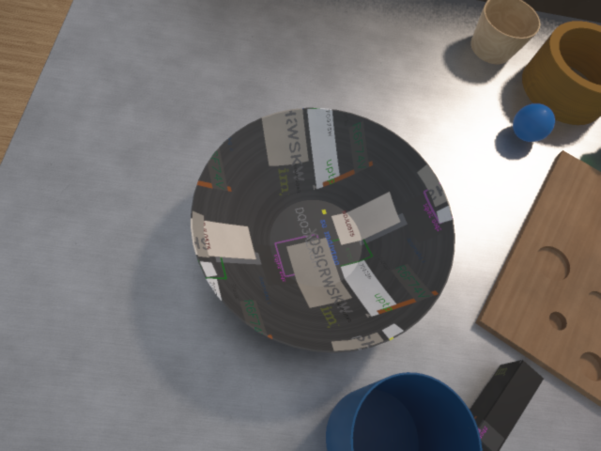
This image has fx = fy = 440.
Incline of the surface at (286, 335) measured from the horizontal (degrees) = 45
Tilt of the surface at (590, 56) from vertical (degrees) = 0
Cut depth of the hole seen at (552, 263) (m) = 0.004
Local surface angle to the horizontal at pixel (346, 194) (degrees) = 40
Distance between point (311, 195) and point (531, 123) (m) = 0.222
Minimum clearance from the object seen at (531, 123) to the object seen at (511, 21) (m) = 0.069
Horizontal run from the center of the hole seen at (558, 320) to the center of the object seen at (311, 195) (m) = 0.208
